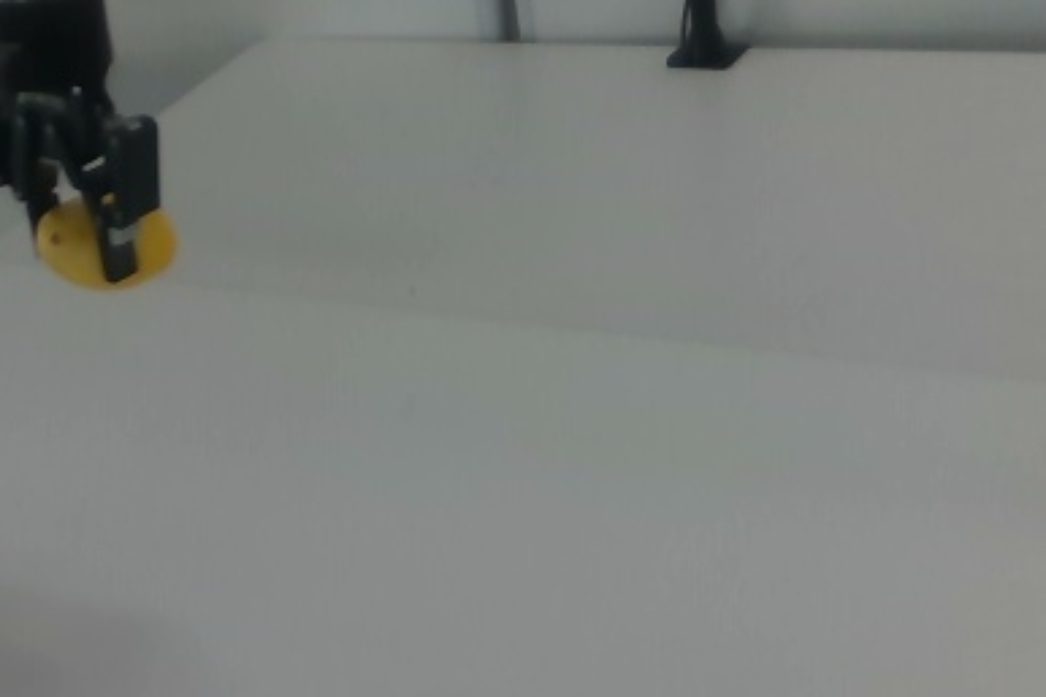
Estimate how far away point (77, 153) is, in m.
0.932
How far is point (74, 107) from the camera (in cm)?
91.4
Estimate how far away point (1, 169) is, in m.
0.986
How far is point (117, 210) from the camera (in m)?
0.929
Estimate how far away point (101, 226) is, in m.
0.946
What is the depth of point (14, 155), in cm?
96.1
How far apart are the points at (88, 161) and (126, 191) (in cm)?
3.9
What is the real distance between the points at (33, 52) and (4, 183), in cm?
12.3
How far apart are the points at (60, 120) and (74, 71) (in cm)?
3.7
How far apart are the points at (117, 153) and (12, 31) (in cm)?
8.5
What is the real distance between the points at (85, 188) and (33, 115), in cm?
5.3
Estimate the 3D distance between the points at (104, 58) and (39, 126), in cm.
6.0
